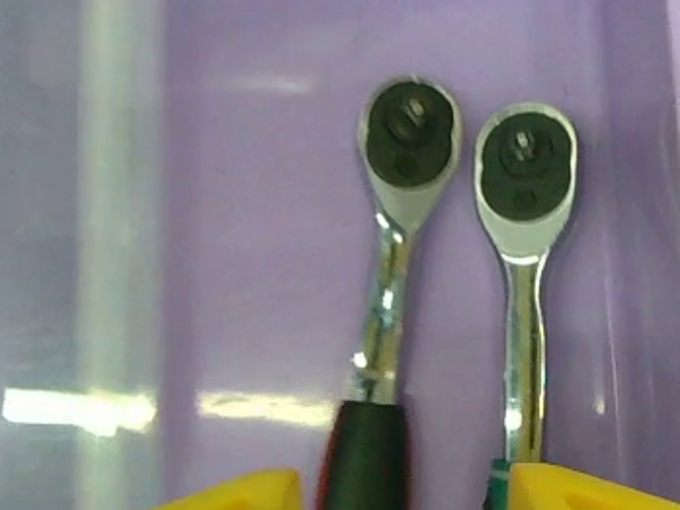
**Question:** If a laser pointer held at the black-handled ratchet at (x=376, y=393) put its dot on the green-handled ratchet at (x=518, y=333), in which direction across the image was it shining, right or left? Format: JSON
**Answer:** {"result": "right"}

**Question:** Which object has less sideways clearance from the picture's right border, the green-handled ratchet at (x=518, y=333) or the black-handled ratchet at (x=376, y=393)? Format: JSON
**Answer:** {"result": "the green-handled ratchet"}

